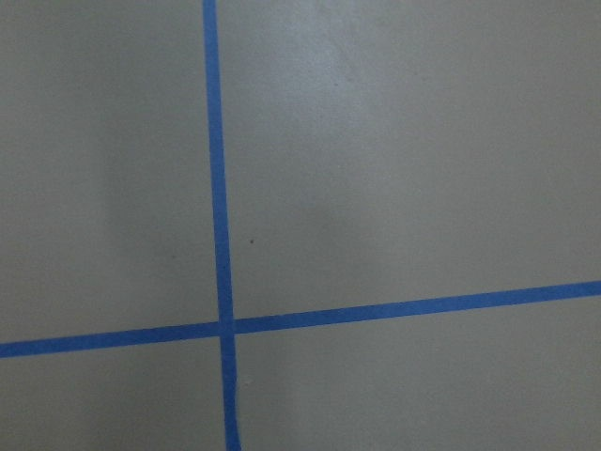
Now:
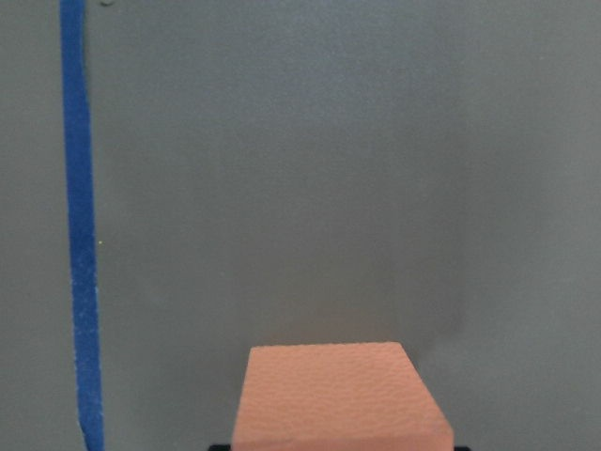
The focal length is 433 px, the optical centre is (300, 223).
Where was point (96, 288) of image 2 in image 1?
out of view
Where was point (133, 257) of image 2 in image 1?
out of view
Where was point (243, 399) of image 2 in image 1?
out of view
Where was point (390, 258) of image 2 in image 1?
out of view
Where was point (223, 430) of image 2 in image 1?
out of view
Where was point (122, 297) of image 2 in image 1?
out of view
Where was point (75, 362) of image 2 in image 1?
out of view
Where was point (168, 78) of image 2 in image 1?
[284, 416]
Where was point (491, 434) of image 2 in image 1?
out of view
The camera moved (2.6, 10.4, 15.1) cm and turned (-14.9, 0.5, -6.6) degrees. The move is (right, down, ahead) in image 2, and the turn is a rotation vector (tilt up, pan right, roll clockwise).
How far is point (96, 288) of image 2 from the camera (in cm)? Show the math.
In image 1: out of view, so can't triangulate
Depth ≈ 17.5 cm
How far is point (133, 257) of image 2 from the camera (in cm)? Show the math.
In image 1: out of view, so can't triangulate
Depth ≈ 17.4 cm
